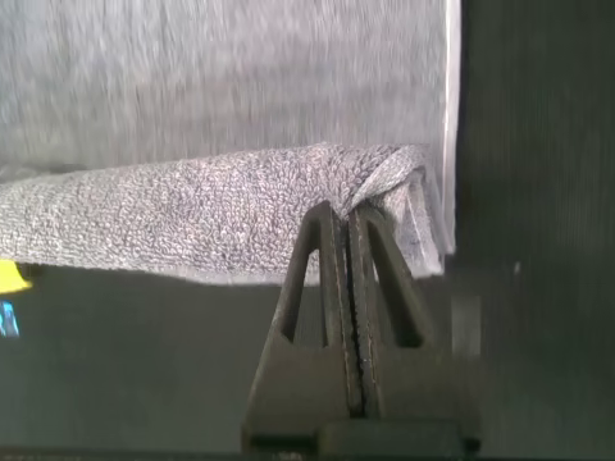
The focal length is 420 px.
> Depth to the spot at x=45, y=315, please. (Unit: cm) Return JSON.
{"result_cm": 29.0}
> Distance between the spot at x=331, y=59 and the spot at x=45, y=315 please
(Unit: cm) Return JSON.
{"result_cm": 25.9}
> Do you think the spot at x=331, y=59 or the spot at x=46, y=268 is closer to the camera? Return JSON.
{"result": "spot at x=331, y=59"}
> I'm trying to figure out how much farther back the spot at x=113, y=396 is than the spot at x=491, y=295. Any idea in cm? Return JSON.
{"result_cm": 8.2}
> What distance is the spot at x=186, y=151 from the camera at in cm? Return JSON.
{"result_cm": 22.7}
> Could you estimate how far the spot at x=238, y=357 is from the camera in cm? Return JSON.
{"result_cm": 25.3}
